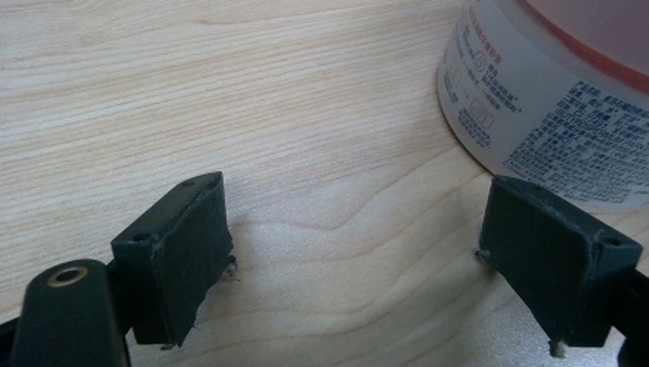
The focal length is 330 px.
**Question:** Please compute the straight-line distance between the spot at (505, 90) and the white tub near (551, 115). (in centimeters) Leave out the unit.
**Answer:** 1.3

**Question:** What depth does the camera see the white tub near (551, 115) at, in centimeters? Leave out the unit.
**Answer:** 8.3

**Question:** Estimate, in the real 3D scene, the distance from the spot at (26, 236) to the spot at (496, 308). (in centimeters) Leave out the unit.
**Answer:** 14.0

